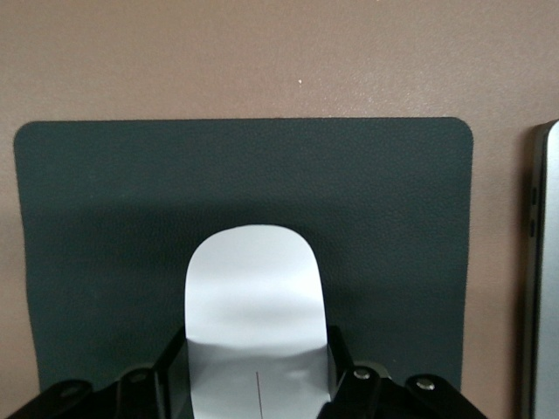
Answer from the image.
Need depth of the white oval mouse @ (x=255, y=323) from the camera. I'd estimate 0.142m.
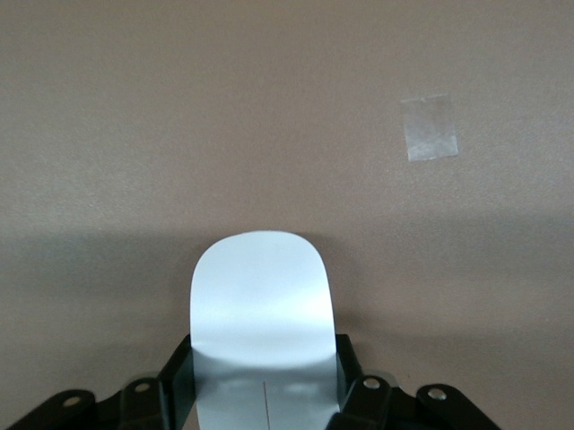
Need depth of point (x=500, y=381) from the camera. I'd estimate 0.165m.
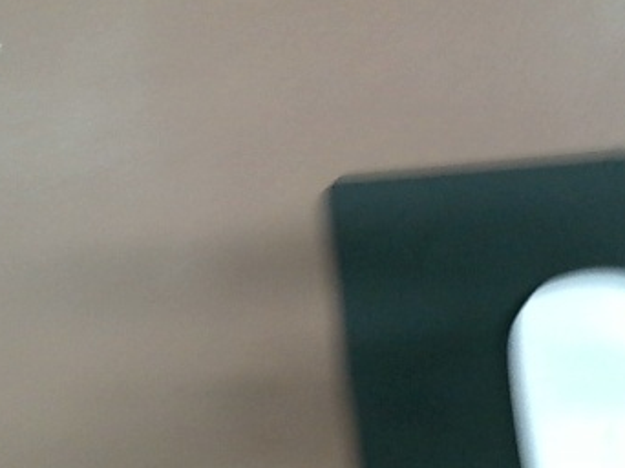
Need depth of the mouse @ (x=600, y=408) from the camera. I'd estimate 0.261m.
